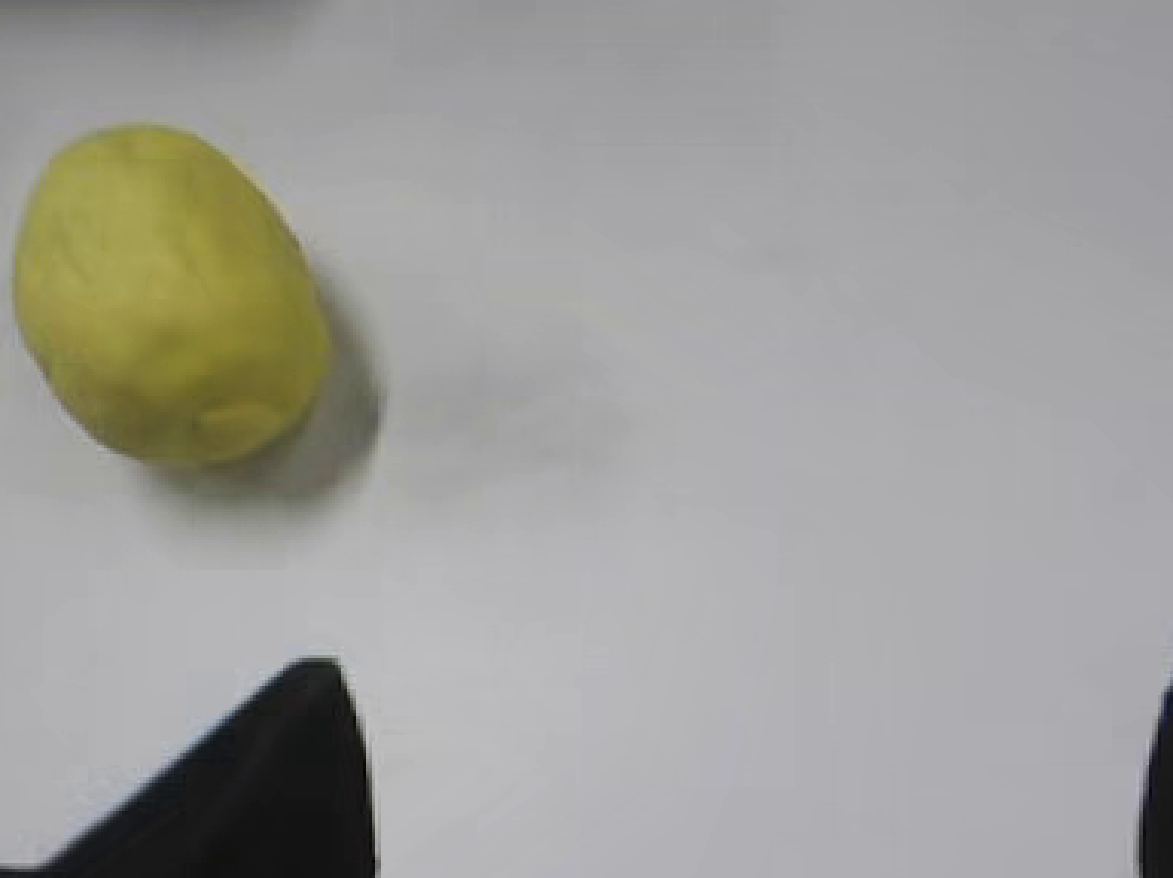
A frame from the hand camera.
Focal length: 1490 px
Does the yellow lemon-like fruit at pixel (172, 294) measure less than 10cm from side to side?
yes
